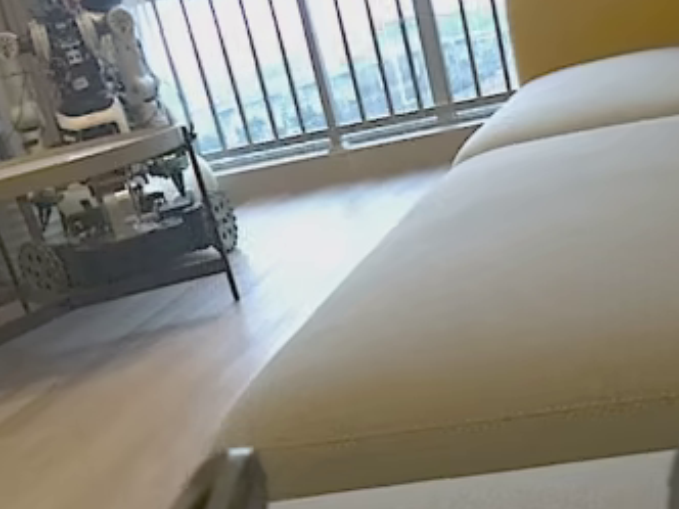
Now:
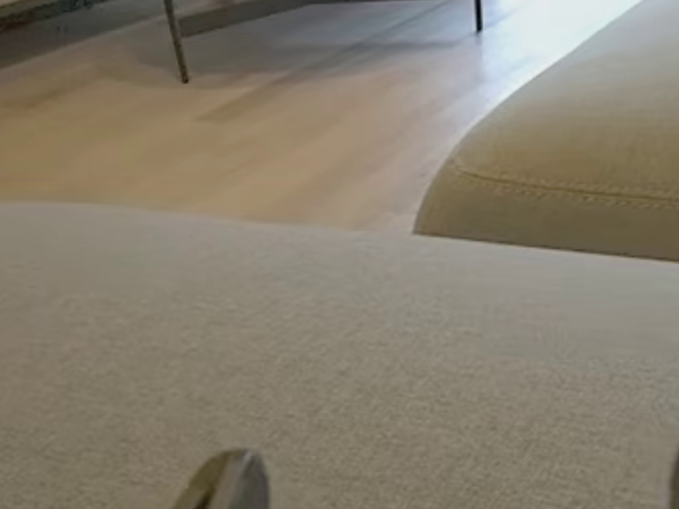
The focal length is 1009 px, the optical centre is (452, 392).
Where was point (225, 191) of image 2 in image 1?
[25, 501]
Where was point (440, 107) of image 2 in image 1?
[215, 376]
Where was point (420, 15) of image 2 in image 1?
[179, 297]
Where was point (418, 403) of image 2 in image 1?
out of view
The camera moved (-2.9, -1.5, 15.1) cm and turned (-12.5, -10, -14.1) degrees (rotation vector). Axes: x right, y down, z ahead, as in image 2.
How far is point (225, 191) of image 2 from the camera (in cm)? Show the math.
Same point in image 1: (25, 501)
Lens distortion: small
Corrected for the turn = (25, 501) rotated by (12.5, 10, 14.1) degrees = (229, 200)
Parallax in y = 200 - 191 = 9 px, too small to triangulate
Depth: about 161.4 cm
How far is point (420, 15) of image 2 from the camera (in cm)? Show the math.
Same point in image 1: (179, 297)
Lens distortion: small
Corrected for the turn = (179, 297) rotated by (12.5, 10, 14.1) degrees = (410, 30)
Parallax in y = 30 - 15 = 15 px
Pixels from centre = 30 - 392 = -362 px
Depth = (focal length * move down - pixels from centre * move ahead) / parallax = (1009 * (-1.5) - (-362) * 15.1) / 15 = (-1513.5 - (-5466.2)) / 15 = 3952.7 / 15 = 263.5 cm
